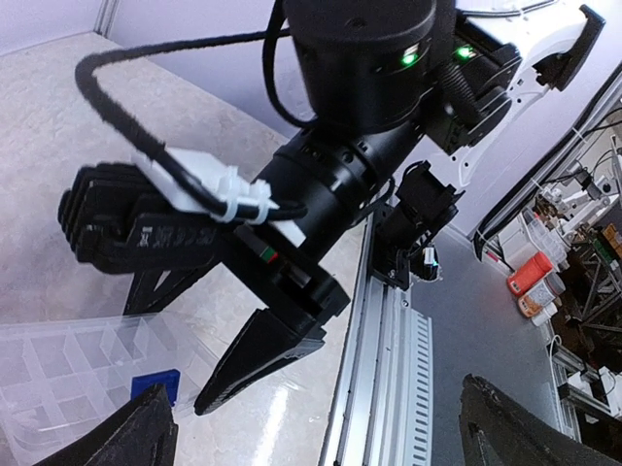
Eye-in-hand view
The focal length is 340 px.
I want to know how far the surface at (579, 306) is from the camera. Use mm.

The surface at (579, 306) sits about 2840 millimeters away.

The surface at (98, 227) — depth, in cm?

That's 8.1 centimeters.

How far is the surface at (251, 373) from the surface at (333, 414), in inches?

About 7.5 inches.

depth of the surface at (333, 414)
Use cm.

That's 29.5 centimeters.

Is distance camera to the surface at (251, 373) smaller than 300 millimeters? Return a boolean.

true

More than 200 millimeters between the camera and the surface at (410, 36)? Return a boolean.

false

